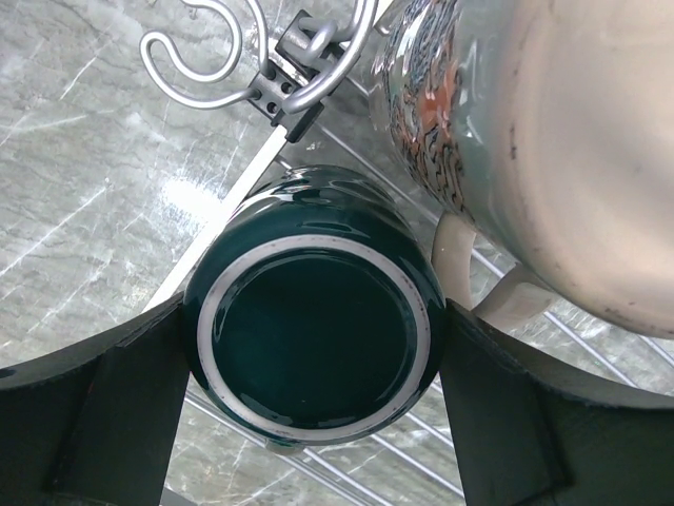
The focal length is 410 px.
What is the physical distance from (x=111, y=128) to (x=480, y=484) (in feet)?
0.791

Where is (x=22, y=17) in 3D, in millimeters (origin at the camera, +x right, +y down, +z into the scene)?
(-161, -123, 211)

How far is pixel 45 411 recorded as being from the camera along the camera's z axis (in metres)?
0.069

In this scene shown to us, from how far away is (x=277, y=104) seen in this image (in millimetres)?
171

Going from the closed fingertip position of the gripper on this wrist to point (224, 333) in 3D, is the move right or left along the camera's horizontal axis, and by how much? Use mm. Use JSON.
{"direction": "left", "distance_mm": 25}

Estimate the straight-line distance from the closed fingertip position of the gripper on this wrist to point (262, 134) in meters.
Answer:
0.121

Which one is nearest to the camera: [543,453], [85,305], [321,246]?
[543,453]

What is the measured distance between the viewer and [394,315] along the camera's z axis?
115 mm

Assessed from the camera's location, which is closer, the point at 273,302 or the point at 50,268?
the point at 273,302

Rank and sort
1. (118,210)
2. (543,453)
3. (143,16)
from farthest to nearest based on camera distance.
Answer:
(118,210)
(143,16)
(543,453)

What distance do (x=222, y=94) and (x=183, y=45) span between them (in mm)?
30

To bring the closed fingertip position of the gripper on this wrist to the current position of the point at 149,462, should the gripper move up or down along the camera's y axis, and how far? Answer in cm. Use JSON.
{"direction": "down", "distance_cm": 3.6}

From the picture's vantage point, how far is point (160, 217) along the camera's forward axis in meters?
0.244

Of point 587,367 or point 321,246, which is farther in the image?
point 587,367

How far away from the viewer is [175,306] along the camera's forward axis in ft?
0.420

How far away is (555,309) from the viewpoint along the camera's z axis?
0.264m

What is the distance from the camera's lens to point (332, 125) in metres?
0.228

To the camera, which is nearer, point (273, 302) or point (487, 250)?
point (273, 302)

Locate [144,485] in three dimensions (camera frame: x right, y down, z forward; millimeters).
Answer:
(-49, 59, 104)

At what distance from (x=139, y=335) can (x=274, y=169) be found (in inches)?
5.94

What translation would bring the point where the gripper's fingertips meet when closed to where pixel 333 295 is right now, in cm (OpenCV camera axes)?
(0.5, -0.7, -3.7)

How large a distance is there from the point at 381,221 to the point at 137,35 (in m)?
0.185

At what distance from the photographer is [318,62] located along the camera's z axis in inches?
5.95

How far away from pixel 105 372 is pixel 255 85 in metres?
0.130

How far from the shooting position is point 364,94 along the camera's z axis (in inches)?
8.76

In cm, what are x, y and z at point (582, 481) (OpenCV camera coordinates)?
(3.8, 3.4, 6.2)
